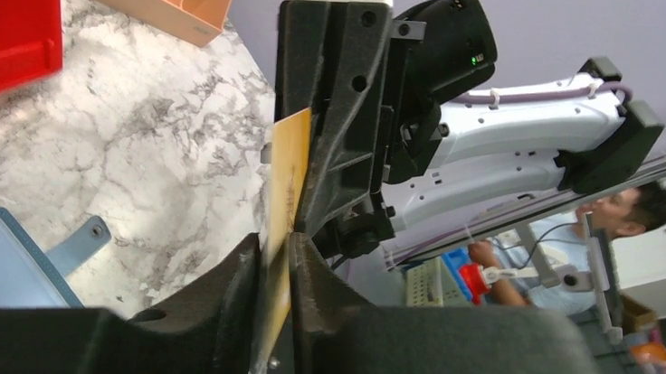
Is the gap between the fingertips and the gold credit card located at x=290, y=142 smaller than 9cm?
yes
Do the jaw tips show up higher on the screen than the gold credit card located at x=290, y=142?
no
